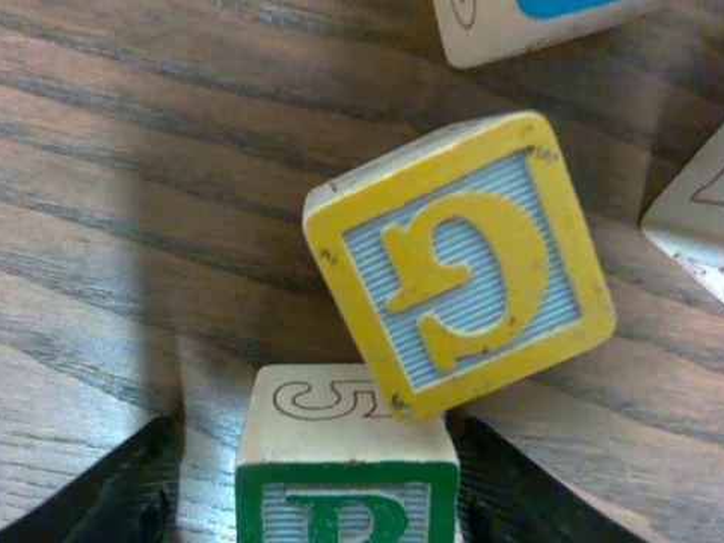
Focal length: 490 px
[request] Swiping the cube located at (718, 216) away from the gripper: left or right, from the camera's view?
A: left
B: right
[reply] B
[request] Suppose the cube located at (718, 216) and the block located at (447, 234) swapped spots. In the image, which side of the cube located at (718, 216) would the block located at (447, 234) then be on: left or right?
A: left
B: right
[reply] B
